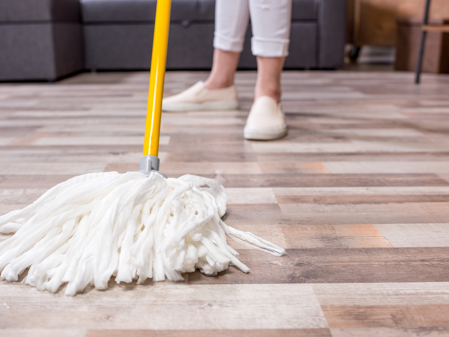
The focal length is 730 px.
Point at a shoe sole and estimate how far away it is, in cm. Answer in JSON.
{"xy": [200, 106], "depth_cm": 223.2}
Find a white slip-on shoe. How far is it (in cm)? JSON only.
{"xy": [202, 99], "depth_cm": 223.1}
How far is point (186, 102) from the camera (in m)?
2.228
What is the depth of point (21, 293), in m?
1.176
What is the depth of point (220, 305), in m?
1.155
